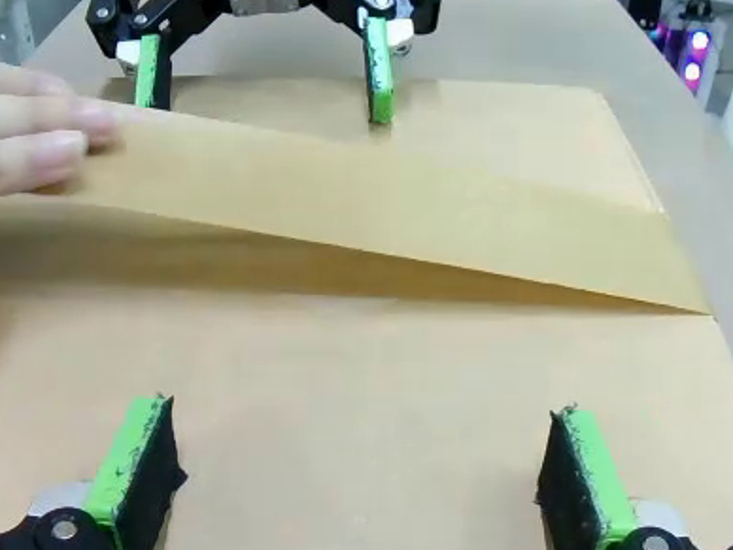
Of the tape near [422, 195] and the spot at [57, 460], the one with the larger depth is the tape near [422, 195].
The spot at [556, 0] is at a depth of six hundred seventy-three millimetres.
Comparing how far the spot at [516, 172] and the spot at [614, 25] are from the camera, the farther is the spot at [614, 25].
The spot at [613, 397] appears at a camera distance of one hundred seventy-two millimetres.
Along the camera's viewing axis, the spot at [609, 326] is one hundred ninety-one millimetres out.
